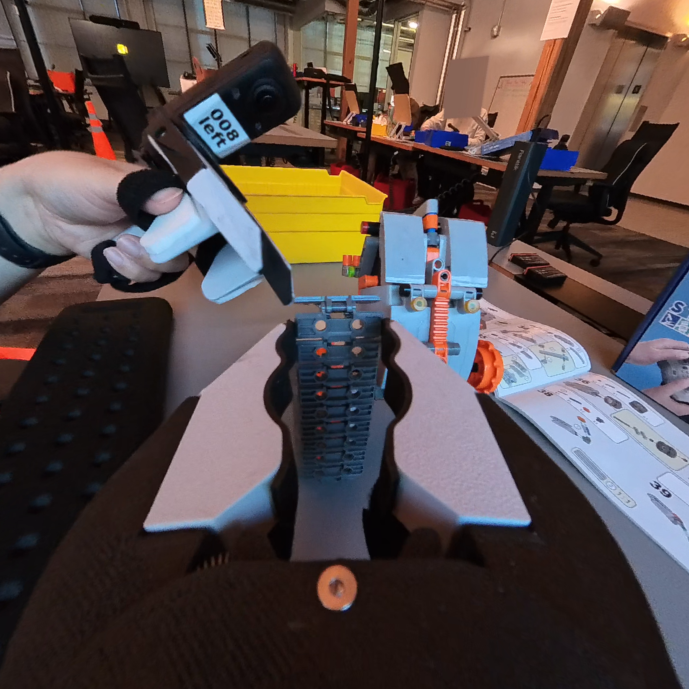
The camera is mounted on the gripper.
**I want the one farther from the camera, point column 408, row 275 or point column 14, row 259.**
The more distant is point column 14, row 259.

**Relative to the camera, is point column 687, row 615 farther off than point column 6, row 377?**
no

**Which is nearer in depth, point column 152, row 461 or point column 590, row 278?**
Point column 152, row 461.

